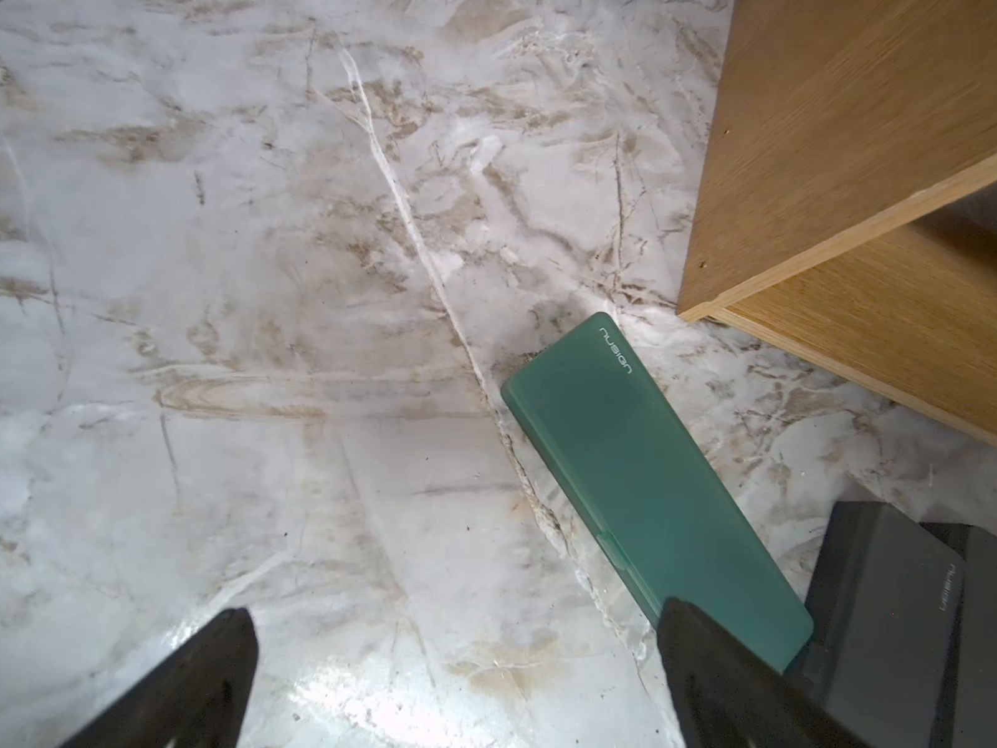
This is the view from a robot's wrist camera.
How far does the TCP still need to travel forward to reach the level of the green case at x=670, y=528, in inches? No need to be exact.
4
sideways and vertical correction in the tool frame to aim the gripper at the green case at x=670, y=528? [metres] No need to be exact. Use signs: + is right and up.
[0.11, -0.07]
